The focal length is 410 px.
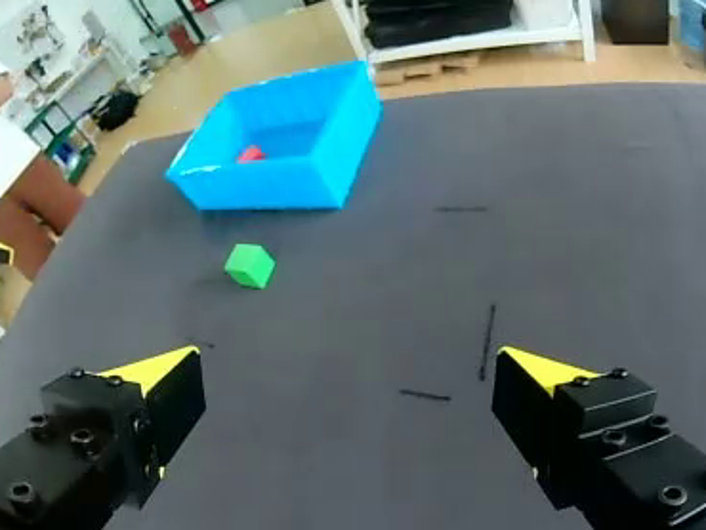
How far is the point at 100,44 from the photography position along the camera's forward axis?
333.2 centimetres

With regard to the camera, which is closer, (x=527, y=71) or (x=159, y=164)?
(x=159, y=164)

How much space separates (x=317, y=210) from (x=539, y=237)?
0.223m

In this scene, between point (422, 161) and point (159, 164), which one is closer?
point (422, 161)

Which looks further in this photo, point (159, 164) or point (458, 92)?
point (159, 164)

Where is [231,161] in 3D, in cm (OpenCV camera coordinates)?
(-16.8, -14.1, 52.8)

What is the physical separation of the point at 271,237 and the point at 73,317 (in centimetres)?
35.5

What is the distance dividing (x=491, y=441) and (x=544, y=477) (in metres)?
0.170

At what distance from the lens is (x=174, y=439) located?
8.6cm

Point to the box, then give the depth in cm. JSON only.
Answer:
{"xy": [271, 187], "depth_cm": 40.1}

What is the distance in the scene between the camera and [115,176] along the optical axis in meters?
0.731

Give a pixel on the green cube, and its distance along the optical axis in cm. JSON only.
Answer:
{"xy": [252, 265], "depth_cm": 36.9}

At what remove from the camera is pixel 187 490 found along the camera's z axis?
0.937 feet

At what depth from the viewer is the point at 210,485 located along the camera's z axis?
0.282 meters

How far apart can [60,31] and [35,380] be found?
4704 millimetres

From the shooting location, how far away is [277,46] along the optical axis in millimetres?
2703

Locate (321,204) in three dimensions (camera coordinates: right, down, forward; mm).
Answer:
(-32, -60, 401)

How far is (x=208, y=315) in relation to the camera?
392mm

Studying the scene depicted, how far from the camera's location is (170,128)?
2564 millimetres
